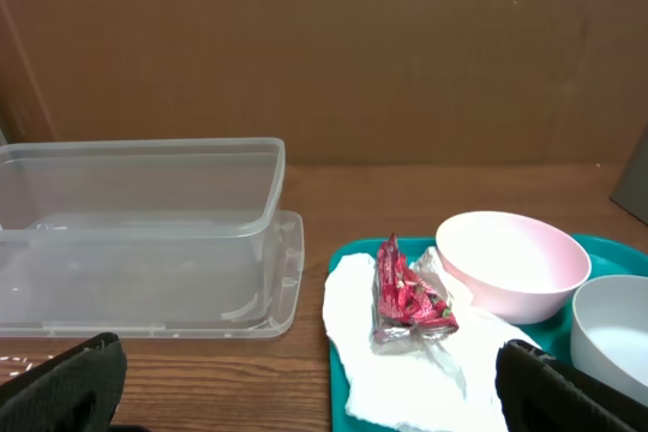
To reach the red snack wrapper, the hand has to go right.
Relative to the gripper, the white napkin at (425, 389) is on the right.
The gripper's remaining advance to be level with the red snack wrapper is one hundred sixty-eight millimetres.
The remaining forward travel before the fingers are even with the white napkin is one hundred nine millimetres.
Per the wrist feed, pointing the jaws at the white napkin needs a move down.
